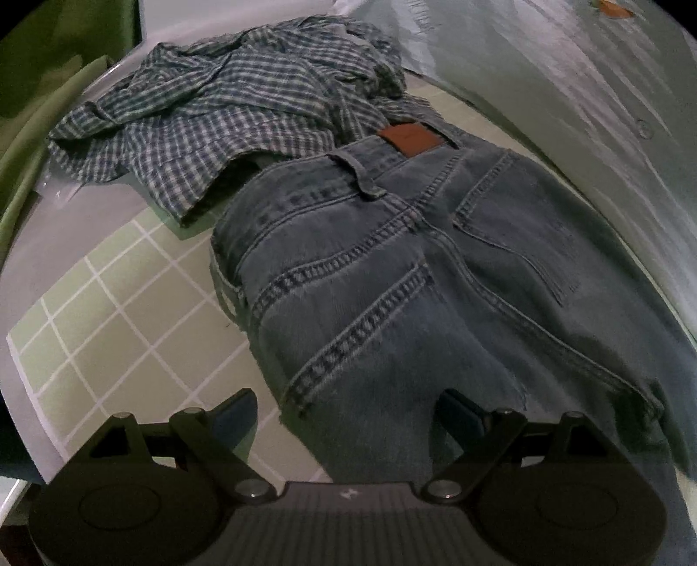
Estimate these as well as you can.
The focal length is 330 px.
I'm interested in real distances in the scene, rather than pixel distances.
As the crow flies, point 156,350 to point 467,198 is 0.243 meters.
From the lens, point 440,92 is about 0.431 meters away.
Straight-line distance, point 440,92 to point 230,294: 0.491 meters.
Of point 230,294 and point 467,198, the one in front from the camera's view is point 230,294.
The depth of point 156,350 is 0.156 meters.
